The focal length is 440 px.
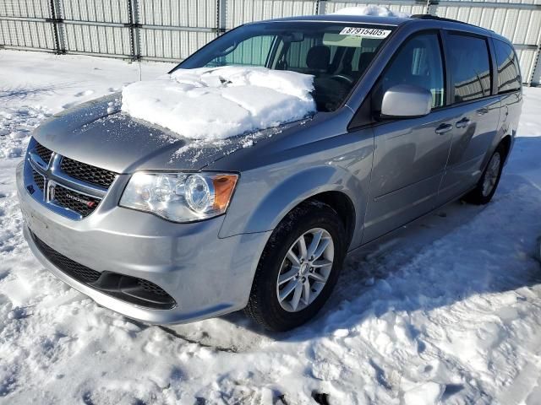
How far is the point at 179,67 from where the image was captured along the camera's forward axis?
3.51 metres

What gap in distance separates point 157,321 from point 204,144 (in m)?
0.84

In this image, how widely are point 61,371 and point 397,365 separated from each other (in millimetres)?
1647

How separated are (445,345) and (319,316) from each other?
700 mm

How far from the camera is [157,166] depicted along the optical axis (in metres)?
1.91

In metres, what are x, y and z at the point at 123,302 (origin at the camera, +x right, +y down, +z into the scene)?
(-0.69, 0.47, 2.04)

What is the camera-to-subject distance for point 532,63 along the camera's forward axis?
482 inches

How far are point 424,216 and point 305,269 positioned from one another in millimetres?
1448

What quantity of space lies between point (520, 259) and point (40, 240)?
3398 millimetres

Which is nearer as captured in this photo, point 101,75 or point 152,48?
point 101,75

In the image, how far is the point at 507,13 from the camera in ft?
39.3

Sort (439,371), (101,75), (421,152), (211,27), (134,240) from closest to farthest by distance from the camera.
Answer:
1. (134,240)
2. (439,371)
3. (421,152)
4. (101,75)
5. (211,27)

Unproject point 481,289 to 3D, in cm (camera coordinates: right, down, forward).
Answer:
(143, 59, 296)

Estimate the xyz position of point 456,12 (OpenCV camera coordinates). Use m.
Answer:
(5.16, -5.28, 12.11)

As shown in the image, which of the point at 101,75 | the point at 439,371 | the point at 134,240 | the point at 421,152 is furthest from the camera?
the point at 101,75

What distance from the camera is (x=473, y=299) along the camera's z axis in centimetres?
285

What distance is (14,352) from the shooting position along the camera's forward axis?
216cm

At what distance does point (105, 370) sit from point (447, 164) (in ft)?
8.95

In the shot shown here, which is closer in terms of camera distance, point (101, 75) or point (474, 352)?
point (474, 352)

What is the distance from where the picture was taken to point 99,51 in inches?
532

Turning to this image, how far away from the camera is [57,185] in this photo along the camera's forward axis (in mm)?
2152

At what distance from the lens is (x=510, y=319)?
8.72 ft

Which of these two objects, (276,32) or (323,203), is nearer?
(323,203)
